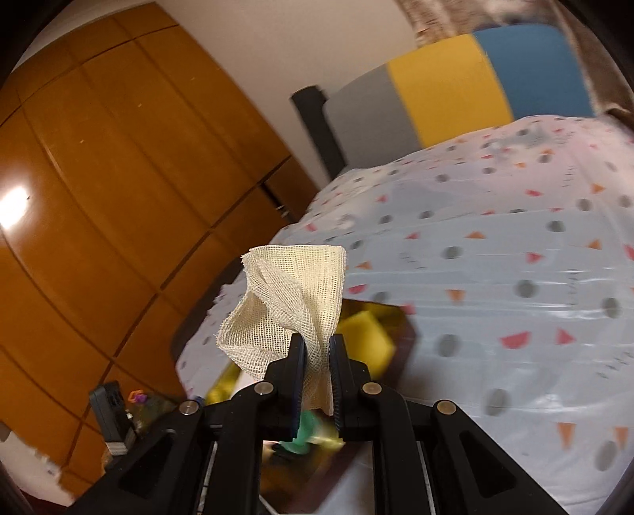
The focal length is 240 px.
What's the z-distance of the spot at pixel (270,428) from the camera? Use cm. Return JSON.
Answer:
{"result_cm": 6.4}
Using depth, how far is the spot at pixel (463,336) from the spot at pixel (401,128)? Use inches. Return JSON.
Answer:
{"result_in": 32.8}
